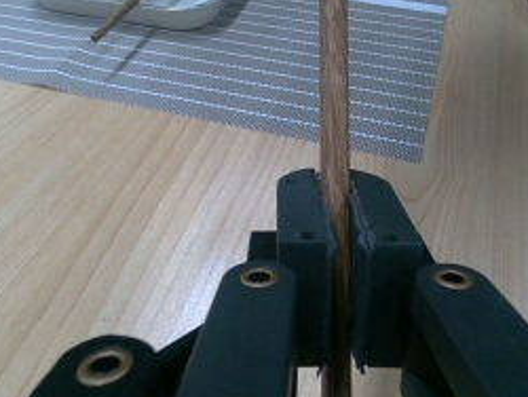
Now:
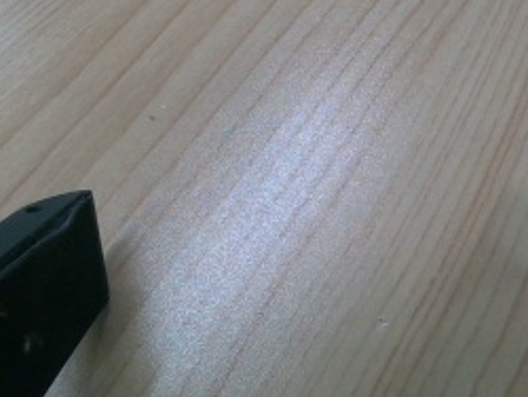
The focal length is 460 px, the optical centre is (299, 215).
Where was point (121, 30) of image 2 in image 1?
[73, 267]
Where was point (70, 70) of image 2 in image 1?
[44, 302]
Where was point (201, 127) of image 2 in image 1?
[136, 317]
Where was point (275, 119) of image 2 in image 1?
[181, 300]
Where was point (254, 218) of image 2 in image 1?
hidden
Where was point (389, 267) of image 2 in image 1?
hidden
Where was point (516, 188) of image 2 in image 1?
hidden
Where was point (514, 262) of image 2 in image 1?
hidden
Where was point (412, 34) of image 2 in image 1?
[255, 226]
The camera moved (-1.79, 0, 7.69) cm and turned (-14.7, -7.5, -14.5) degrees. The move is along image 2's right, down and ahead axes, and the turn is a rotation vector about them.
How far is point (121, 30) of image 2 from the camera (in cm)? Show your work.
In image 1: (73, 267)
Lens distortion: small
Corrected for the turn = (73, 267) rotated by (14.7, 7.5, 14.5) degrees = (149, 101)
Disparity in y = 101 − 30 = 71 px
Pixels from centre = 101 − 215 = -114 px
Depth = (focal length × move down − pixels from centre × move ahead) ÷ disparity = (460 × 0 − (-114) × 7.69) ÷ 71 = (0 − (-876.66)) ÷ 71 = 876.66 ÷ 71 = 12.3 cm
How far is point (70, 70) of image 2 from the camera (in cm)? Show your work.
In image 1: (44, 302)
Lens distortion: small
Corrected for the turn = (44, 302) rotated by (14.7, 7.5, 14.5) degrees = (119, 127)
Disparity in y = 127 − 70 = 57 px
Pixels from centre = 127 − 215 = -88 px
Depth = (focal length × move down − pixels from centre × move ahead) ÷ disparity = (460 × 0 − (-88) × 7.69) ÷ 57 = (0 − (-676.72)) ÷ 57 = 676.72 ÷ 57 = 11.9 cm
